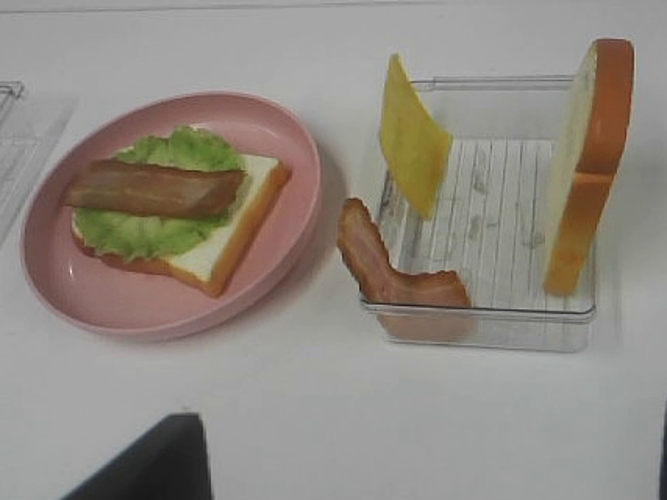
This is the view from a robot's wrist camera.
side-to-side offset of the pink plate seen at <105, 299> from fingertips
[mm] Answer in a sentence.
Measured left/right from the fingertips, the pink plate seen at <105, 299> sits 200 millimetres left.

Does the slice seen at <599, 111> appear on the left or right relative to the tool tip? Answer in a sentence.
In the photo, the slice seen at <599, 111> is found to the right of the gripper.

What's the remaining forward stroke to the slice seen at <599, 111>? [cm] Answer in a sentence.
Only counting the approach direction, the slice seen at <599, 111> is forward of the fingertip plane by 28.6 centimetres.

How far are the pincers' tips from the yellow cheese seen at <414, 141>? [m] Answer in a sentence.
The gap between the jaw tips and the yellow cheese seen at <414, 141> is about 0.420 metres.

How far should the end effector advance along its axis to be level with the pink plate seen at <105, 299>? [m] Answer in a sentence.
Counting only the direction the gripper points, the pink plate seen at <105, 299> is ahead of the jaw tips by 0.370 metres.

